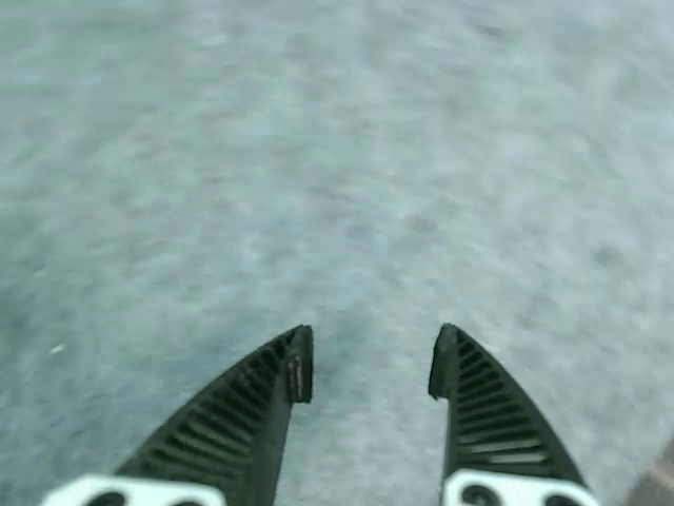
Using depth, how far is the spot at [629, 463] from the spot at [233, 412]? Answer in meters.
0.140 metres.

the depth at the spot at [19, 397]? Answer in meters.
0.153 metres.

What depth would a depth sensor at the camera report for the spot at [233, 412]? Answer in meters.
0.095 metres.

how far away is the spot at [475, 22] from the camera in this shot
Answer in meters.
0.153 metres.

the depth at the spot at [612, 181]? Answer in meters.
0.156 metres.

